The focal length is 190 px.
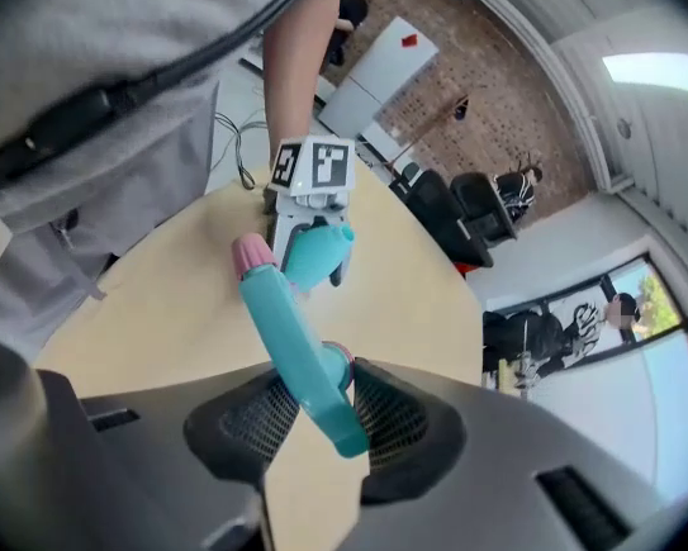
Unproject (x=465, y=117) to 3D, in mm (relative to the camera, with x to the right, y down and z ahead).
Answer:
(1572, -1959, 1773)

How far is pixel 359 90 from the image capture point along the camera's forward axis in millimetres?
1603

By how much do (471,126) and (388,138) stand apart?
1144 mm

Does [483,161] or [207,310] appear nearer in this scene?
[207,310]

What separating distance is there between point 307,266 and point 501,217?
70.7cm

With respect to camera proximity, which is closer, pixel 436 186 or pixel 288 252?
pixel 288 252

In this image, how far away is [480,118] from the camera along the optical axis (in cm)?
169.7

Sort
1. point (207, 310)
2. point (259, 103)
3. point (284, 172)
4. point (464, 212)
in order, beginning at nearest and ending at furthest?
point (284, 172) → point (207, 310) → point (464, 212) → point (259, 103)

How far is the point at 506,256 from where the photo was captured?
2387 millimetres

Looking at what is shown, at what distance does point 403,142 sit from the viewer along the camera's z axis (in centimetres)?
232.9

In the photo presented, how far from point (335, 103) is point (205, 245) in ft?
8.270

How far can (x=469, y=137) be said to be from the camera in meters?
1.927

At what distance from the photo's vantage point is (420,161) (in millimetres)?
2432

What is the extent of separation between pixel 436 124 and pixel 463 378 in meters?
2.829

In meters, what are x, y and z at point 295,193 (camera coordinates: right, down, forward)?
(-0.049, -0.085, 0.183)

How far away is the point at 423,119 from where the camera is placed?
2008 mm

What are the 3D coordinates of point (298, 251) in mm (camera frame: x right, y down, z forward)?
(-57, -30, 235)

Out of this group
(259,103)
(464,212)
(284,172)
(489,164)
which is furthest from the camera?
(489,164)

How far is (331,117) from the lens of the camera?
1931 millimetres

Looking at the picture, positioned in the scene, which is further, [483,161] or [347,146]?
[483,161]

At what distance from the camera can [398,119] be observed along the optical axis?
2128 millimetres

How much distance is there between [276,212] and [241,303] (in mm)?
145

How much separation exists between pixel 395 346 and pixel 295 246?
0.337 metres
